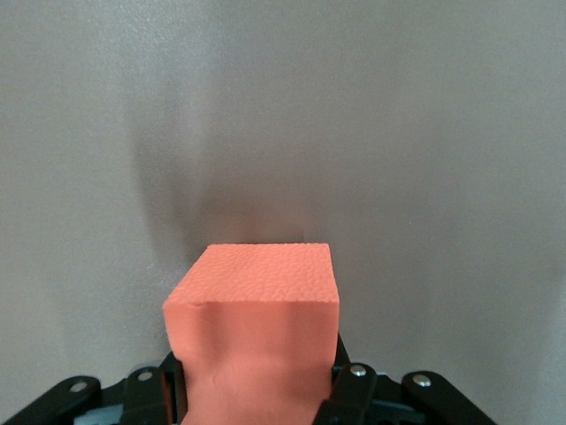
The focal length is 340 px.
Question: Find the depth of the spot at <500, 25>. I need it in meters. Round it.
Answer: 0.16 m

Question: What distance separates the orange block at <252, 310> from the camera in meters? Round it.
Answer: 0.11 m

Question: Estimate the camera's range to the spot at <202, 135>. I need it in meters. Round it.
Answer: 0.15 m

